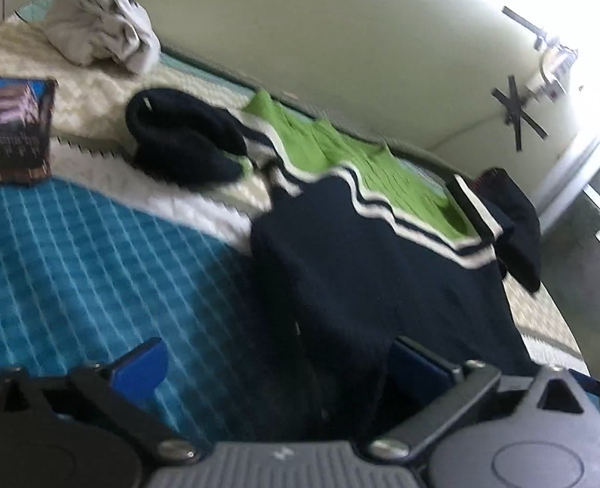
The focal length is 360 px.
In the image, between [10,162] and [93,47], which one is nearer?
[10,162]

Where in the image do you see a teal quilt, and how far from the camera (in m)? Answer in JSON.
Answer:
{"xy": [32, 264], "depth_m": 0.144}

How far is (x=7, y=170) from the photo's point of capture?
6.59 inches

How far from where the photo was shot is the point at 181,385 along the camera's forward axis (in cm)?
14.9

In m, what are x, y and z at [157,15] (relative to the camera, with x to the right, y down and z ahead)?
(-0.223, -0.373, 0.465)

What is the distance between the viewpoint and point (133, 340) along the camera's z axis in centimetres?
15.1

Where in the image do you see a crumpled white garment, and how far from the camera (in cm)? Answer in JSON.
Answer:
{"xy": [100, 26], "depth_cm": 30.3}

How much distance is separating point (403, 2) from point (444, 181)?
1.234 ft

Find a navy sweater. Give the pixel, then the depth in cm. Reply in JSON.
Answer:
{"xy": [376, 274], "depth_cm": 27.7}

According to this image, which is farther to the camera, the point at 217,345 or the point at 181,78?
the point at 181,78

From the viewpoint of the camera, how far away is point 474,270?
1.345 feet

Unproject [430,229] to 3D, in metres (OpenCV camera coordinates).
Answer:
(0.171, -0.019, 0.450)

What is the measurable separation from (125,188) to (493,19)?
699 mm

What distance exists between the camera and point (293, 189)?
0.34 meters

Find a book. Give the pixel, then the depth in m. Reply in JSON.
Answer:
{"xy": [6, 131], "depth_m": 0.186}

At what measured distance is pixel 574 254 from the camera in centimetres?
70.4

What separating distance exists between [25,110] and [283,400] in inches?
11.22

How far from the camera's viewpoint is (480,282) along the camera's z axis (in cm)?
39.6

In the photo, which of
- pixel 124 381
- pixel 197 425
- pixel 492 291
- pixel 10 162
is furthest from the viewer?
pixel 492 291

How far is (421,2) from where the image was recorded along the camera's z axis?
19.84 inches

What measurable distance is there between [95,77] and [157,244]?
0.25 metres
